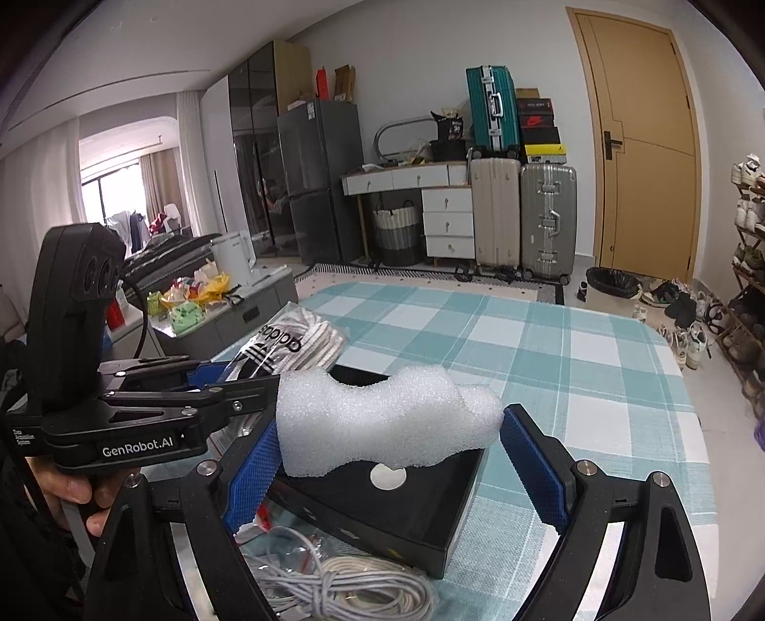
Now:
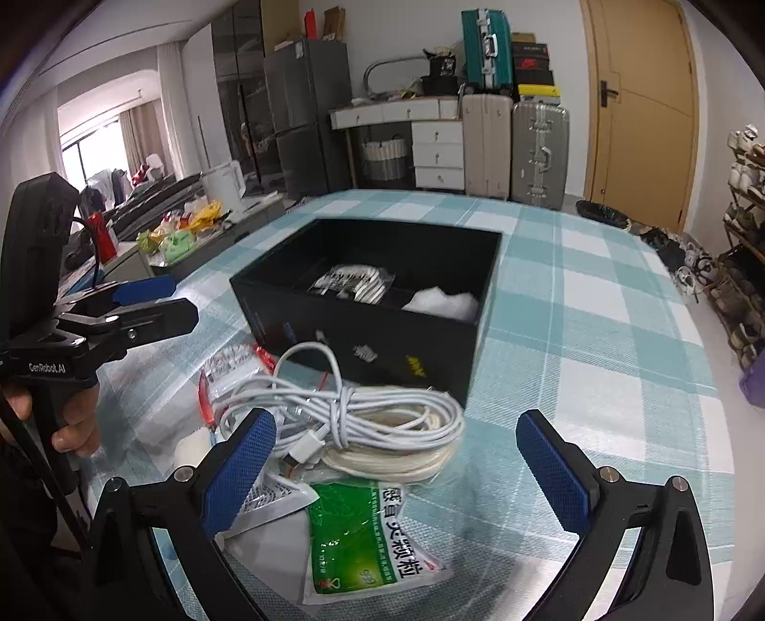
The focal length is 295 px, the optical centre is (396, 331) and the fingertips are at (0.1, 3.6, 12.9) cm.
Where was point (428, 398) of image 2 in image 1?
[403, 581]
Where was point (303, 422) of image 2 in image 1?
[291, 599]
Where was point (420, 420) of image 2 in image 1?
[394, 602]
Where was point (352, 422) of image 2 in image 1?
[332, 605]
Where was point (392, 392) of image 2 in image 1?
[370, 575]
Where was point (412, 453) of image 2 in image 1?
out of view
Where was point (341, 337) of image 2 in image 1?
[326, 519]
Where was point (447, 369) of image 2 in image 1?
[423, 559]
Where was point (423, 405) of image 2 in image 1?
[398, 588]
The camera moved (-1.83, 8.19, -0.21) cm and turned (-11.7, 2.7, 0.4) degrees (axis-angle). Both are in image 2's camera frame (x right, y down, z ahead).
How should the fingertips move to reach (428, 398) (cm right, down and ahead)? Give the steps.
Match in image 1: (403, 581)
Lens distortion: too large to triangulate
Depth by eye ≈ 15.5 cm
Right of the camera = (x - centre x) · depth / focal length = (428 - 396) · 15.5 / 295 = 1.7 cm
Down from the camera = (y - centre y) · depth / focal length = (398 - 331) · 15.5 / 295 = 3.5 cm
Offset = (right, down, depth) - fingertips = (1.7, 3.5, 15.5) - (0.1, 3.6, 12.9) = (1.6, -0.1, 2.6) cm
Would the fingertips close on that exact spot? no
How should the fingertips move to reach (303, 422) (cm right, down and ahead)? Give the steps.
Match in image 1: (291, 599)
Lens distortion: too large to triangulate
Depth by eye ≈ 14.1 cm
Right of the camera ≈ -4.8 cm
Down from the camera ≈ 4.7 cm
Offset = (right, down, depth) - fingertips = (-4.8, 4.7, 14.1) - (0.1, 3.6, 12.9) = (-4.9, 1.1, 1.2) cm
Would the fingertips close on that exact spot? maybe
